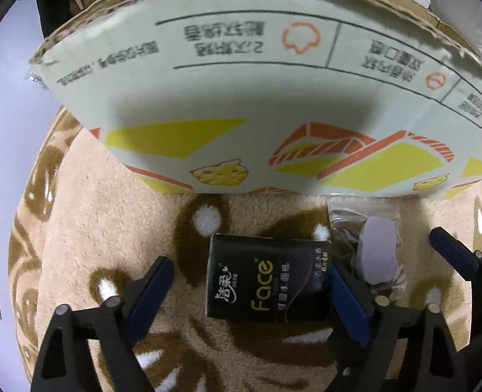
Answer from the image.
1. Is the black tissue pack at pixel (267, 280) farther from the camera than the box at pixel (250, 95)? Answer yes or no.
Yes.
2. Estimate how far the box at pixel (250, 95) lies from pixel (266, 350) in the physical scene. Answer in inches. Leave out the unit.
5.2
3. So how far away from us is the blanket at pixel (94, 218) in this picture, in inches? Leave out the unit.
5.0
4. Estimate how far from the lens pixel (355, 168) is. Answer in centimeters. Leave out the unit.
8.1
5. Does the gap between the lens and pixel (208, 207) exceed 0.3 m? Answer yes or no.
No.
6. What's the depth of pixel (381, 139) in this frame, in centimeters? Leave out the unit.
5.8
